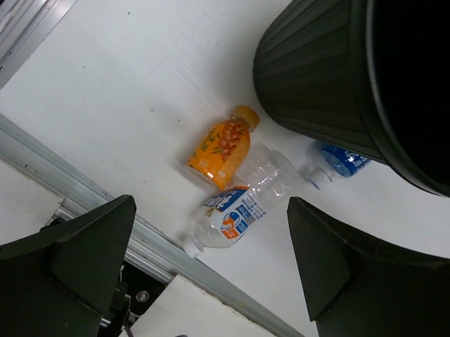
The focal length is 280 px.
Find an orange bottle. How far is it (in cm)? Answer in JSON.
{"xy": [221, 147], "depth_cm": 35.5}
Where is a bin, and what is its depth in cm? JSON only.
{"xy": [309, 77], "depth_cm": 23.4}
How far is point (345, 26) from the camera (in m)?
0.170
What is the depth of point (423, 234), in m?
0.535
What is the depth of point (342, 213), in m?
0.487
